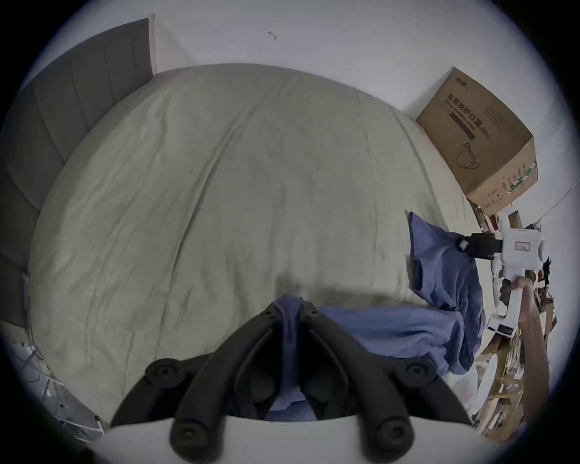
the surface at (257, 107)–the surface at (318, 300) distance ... 16.2 inches
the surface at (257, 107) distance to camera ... 12.8 inches
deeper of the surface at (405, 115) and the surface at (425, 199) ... the surface at (405, 115)
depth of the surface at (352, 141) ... 13.5 inches
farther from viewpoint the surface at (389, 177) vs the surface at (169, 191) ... the surface at (389, 177)
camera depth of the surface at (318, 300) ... 7.4 inches
